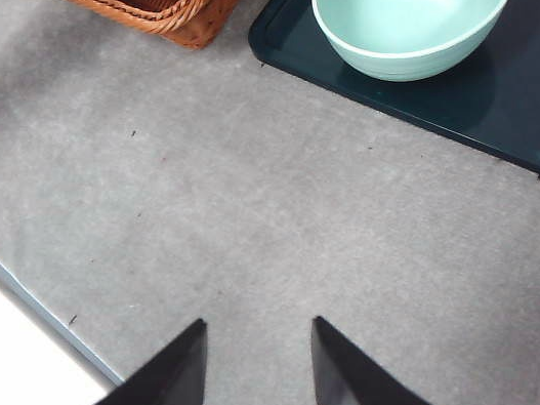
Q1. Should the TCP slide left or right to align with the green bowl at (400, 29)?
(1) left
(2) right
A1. 2

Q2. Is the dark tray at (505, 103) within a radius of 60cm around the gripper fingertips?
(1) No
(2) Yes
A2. 2

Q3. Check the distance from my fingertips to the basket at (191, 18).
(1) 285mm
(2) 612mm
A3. 1

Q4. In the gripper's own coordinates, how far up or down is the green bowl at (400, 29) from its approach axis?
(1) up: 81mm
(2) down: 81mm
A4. 1

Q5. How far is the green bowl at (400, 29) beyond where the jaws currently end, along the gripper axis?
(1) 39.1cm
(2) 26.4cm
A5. 2

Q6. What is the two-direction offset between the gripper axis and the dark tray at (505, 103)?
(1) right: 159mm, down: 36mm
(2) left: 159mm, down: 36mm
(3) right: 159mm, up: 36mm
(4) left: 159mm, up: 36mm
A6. 3

